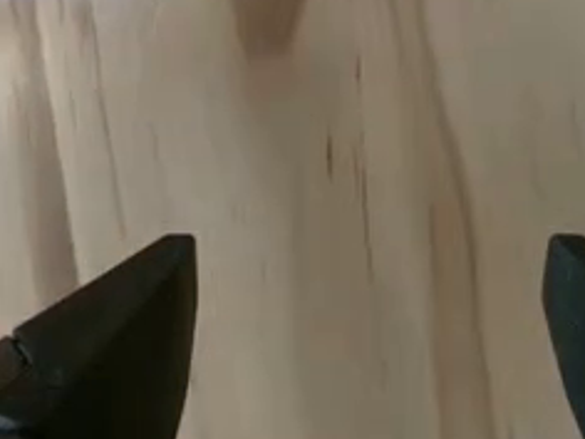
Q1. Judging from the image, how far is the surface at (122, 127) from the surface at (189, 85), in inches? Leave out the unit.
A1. 0.8

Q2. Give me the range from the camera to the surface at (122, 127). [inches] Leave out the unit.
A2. 6.7

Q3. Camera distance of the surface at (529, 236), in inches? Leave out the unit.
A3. 4.8

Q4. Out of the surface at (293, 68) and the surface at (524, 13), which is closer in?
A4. surface at (524, 13)

